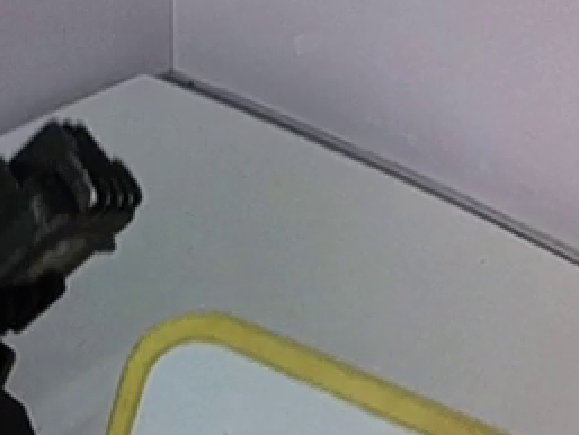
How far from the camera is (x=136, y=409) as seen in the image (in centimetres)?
16.2

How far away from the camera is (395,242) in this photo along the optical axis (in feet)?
1.78

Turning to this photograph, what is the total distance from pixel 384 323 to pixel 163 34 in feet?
1.45

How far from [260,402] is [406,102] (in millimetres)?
517

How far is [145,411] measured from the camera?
0.529 ft

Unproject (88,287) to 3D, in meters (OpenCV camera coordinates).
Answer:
(-0.127, 0.043, 0.480)

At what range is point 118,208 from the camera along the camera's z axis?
6.57 inches

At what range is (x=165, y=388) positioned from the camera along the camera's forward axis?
160 mm

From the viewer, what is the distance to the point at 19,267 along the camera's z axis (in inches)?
6.34

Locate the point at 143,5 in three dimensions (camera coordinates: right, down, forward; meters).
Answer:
(-0.141, -0.212, 0.742)

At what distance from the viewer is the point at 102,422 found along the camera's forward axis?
0.39m

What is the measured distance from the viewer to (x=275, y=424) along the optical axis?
0.491ft

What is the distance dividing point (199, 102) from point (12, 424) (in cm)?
53.1

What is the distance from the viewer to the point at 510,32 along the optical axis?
1.814 feet

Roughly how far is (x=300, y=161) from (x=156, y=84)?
189mm

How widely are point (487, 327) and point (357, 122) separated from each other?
0.27m

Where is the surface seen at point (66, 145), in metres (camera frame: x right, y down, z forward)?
(-0.047, -0.016, 0.162)
